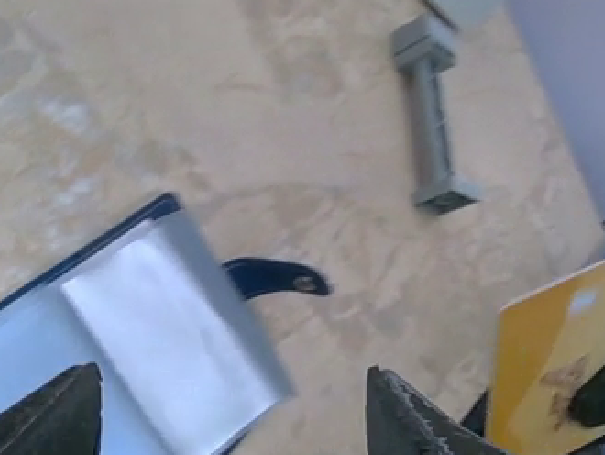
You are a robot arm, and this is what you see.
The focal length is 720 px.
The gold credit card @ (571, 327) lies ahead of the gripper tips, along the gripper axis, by 3.1 cm.
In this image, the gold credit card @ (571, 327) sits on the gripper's right.
